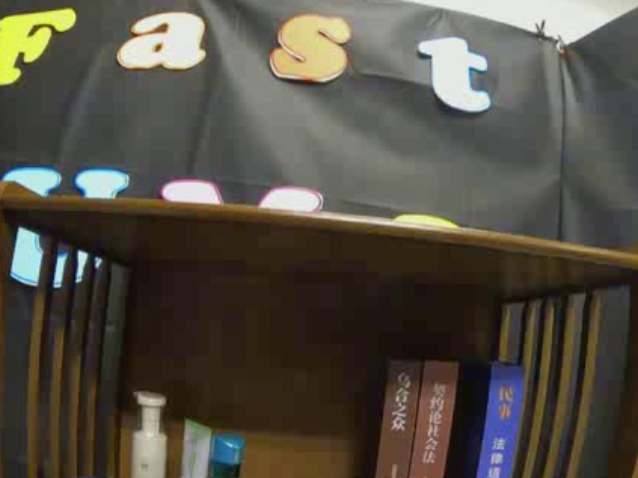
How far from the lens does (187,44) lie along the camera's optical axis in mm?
1331

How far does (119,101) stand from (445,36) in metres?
1.013

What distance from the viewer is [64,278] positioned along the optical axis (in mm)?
475

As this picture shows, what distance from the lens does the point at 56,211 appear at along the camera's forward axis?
1.159 ft

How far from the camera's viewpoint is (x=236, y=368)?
646 millimetres

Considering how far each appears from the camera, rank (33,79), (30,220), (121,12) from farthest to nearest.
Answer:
(121,12) → (33,79) → (30,220)

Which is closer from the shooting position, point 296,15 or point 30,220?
point 30,220

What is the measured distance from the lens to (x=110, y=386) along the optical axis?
1.983 feet

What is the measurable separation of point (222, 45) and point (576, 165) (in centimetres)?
108.2

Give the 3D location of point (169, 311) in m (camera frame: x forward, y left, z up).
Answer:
(0.666, 0.210, -0.113)

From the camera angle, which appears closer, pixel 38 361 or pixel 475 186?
pixel 38 361

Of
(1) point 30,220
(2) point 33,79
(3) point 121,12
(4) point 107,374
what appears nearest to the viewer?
(1) point 30,220

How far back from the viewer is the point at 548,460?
434 mm

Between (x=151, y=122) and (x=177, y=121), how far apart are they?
0.222ft

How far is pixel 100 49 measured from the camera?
4.161 feet

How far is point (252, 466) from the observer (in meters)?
0.605

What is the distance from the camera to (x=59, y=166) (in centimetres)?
112.4

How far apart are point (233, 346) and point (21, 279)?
615mm

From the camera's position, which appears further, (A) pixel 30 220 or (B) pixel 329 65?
(B) pixel 329 65

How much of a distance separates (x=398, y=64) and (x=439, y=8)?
0.391 meters

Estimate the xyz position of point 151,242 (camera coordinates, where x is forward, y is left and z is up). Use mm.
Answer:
(458, 160, 0)

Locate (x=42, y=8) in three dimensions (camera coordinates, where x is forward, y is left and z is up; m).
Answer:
(1.283, 0.883, 0.930)

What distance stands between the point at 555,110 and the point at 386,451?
1.305 metres
